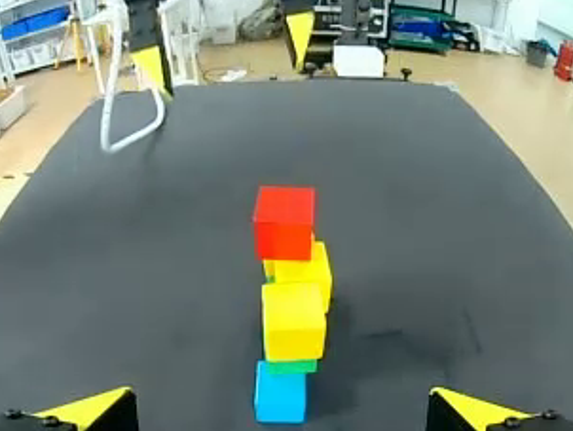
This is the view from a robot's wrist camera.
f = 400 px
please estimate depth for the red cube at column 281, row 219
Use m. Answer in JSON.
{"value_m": 0.205}
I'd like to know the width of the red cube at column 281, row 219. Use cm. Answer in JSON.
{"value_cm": 2.9}
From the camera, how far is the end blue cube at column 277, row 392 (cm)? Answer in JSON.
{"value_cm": 22.9}
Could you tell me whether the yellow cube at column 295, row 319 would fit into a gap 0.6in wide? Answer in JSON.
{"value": false}
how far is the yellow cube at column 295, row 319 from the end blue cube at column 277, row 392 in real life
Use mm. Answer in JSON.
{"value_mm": 62}
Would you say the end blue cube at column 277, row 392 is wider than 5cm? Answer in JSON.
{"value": false}
